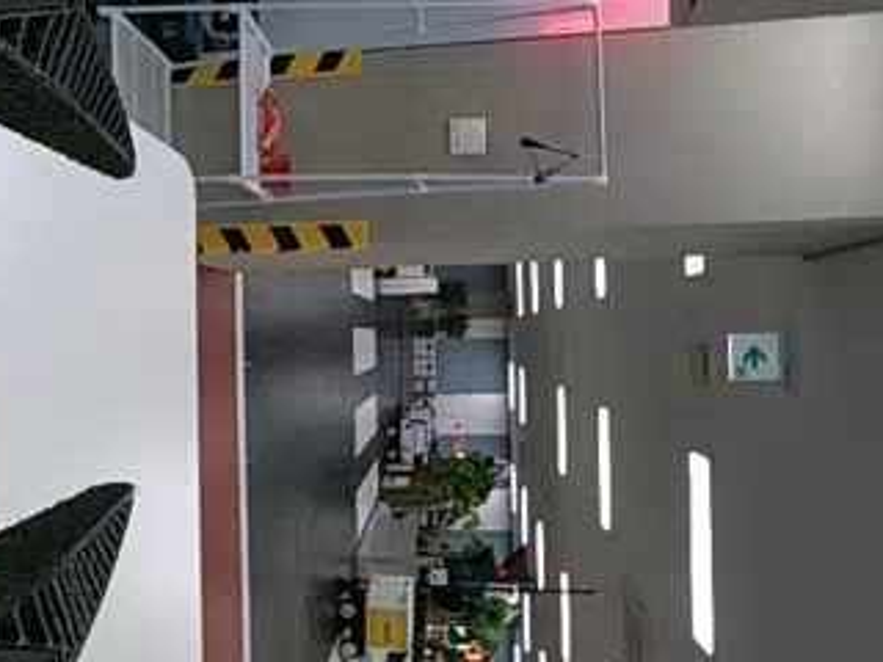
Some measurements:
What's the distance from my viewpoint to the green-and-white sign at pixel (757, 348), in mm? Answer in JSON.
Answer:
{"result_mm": 2843}
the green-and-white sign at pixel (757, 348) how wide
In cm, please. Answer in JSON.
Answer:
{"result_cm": 24.1}
